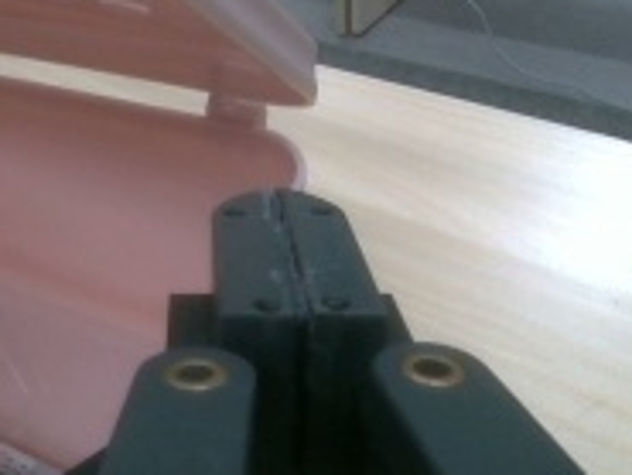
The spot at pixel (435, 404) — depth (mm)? Around 69 mm.
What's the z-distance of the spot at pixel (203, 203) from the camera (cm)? Around 28.4 cm.
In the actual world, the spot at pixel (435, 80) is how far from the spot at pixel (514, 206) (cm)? Around 133.6 cm.
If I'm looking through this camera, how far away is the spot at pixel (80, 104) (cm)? Around 28.0 cm.
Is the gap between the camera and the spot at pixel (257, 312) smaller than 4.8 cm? No.
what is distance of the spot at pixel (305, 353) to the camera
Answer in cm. Around 8.1 cm.
